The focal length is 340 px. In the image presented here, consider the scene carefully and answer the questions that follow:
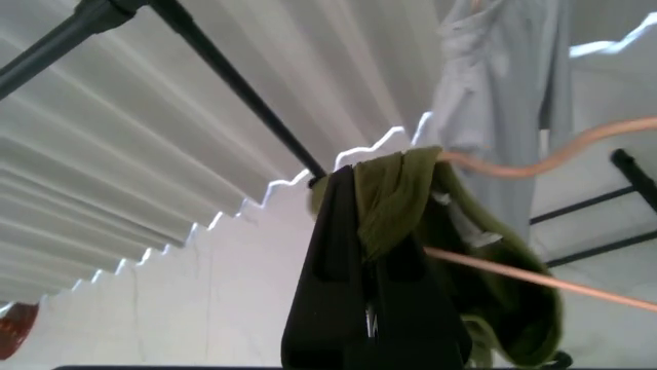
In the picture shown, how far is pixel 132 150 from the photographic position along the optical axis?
4.076 feet

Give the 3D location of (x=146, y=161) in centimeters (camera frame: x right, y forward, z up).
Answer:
(-70.5, 130.2, 10.1)

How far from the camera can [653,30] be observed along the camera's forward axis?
117.6 cm

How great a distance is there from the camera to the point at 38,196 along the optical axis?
134.6cm

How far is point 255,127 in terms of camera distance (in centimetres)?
126.2

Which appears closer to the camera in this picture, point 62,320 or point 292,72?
point 292,72

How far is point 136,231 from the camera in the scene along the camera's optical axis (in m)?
1.650

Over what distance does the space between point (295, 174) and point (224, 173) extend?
31.3 cm

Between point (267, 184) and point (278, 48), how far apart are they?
69.4 cm

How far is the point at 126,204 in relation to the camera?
4.893 feet

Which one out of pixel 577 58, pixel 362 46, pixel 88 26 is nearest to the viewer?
pixel 88 26

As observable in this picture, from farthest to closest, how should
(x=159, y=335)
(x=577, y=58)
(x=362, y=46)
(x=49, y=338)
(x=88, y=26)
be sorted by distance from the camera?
(x=49, y=338)
(x=159, y=335)
(x=577, y=58)
(x=362, y=46)
(x=88, y=26)

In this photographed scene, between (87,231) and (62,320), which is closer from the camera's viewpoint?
(87,231)

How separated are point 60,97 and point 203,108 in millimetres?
418

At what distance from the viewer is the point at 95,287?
197.5 centimetres

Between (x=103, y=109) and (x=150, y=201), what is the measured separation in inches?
21.29

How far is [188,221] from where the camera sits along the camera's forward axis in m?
1.685

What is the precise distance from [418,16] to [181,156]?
99.0cm

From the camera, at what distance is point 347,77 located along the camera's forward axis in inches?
45.02

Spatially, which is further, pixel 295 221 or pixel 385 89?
pixel 295 221

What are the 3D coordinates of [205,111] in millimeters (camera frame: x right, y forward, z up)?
(-418, 1160, 266)

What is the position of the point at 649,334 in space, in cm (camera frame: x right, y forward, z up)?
(81.7, 83.3, -37.0)

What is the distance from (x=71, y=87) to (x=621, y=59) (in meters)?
1.847
